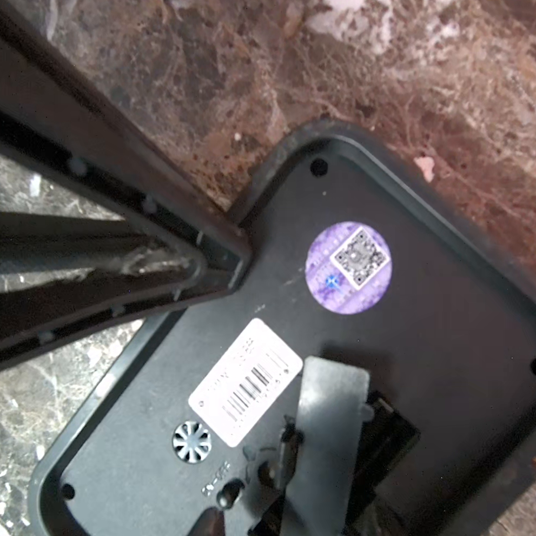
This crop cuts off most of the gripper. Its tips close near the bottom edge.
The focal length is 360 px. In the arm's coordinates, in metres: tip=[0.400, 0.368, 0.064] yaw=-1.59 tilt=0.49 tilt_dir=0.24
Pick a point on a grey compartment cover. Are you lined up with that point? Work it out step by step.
Grey compartment cover: pixel (330, 432)
Where the gripper would land: (296, 512)
Gap right in the image ≈ 0.009 m
Gap up in the image ≈ 0.022 m
Image right, in the arm's axes = (cos(yaw), sin(yaw)) = (cos(-1.59), sin(-1.59)) = (-0.019, -1.000)
Image up, in the arm's axes = (-sin(yaw), cos(yaw)) = (1.000, -0.019)
Move = gap right × image right + gap up × image up = 0.009 × (-0.019, -1.000) + 0.022 × (1.000, -0.019) = (0.022, -0.009) m
Goal = tip + move = (0.400, 0.368) + (0.022, -0.009) = (0.422, 0.359) m
Distance to move = √(0.022² + (-0.009)²) = 0.024 m
Lined up (within 0.02 m)? 0.024 ≥ 0.02, so no
